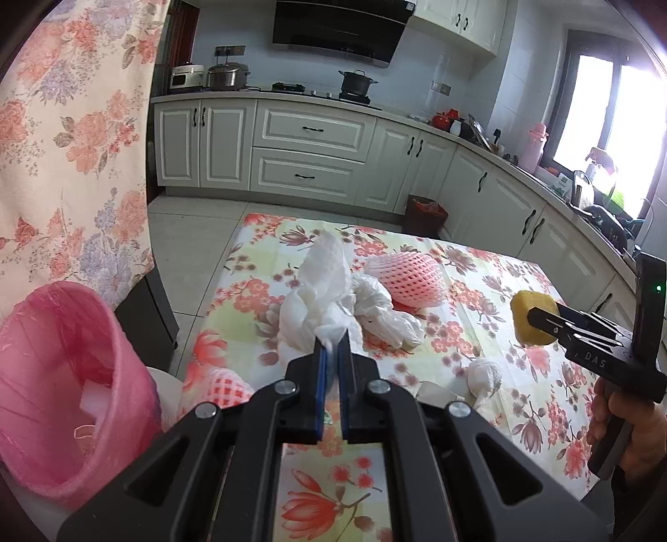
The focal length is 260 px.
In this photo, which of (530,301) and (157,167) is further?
(157,167)

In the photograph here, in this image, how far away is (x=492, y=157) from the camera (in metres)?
1.092

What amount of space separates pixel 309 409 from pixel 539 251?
3.772ft

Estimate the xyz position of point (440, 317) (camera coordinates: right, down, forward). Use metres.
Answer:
(0.165, 0.064, 0.363)

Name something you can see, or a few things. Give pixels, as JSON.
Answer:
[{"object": "pink-lined bin", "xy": [63, 329]}]

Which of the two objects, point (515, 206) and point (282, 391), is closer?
point (282, 391)

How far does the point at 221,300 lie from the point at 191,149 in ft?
5.352

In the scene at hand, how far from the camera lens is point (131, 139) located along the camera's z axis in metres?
0.364

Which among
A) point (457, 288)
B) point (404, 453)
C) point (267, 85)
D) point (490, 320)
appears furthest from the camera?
point (267, 85)

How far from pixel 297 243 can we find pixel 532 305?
14.09 inches

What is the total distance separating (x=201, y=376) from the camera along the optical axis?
0.229m

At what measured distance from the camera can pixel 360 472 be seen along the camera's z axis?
189mm

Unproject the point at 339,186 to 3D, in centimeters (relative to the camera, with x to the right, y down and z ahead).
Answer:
(4.7, -59.6, 167.4)

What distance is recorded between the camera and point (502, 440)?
0.157 feet

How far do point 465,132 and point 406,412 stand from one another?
1924 millimetres

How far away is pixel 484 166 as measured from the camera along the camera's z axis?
119.4 centimetres

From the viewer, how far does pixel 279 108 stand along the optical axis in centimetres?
130.0

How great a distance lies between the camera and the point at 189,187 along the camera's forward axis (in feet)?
5.272
